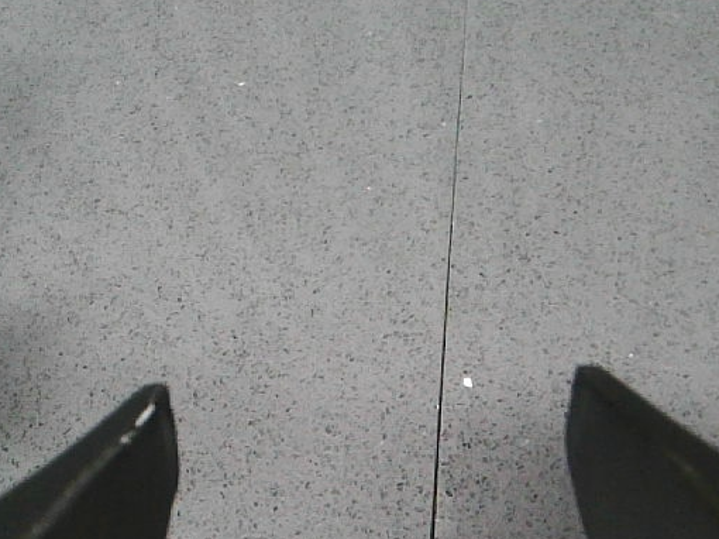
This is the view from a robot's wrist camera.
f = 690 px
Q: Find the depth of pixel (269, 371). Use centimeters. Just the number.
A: 38
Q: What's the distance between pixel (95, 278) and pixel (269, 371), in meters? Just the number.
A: 0.13
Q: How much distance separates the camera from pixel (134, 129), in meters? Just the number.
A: 0.48
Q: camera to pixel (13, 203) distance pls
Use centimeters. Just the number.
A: 47
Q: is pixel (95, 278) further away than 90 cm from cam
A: No
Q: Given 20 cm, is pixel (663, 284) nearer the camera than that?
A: No
